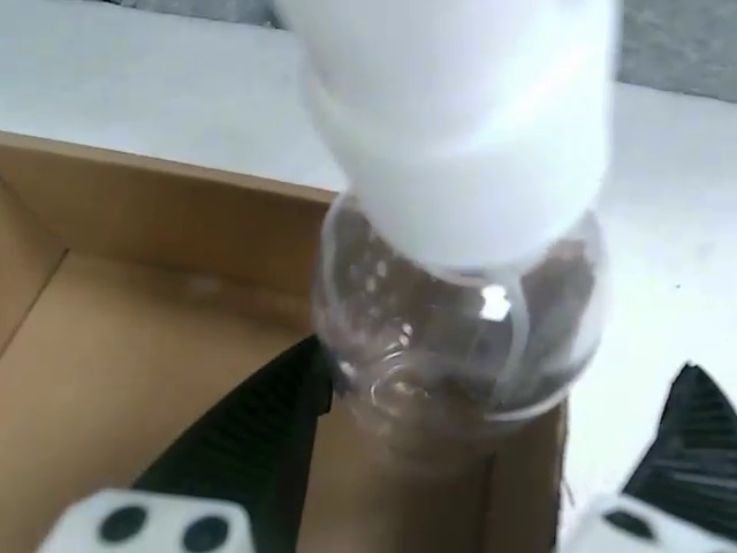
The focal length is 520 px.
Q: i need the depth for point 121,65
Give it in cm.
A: Close to 23.0 centimeters.
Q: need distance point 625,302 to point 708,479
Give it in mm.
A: Close to 99 millimeters.
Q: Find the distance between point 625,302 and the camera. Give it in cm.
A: Maybe 16.8 centimeters.
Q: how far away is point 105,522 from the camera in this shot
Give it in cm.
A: Roughly 7.0 centimeters.
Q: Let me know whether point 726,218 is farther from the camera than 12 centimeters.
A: Yes
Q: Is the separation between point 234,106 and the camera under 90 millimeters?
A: No
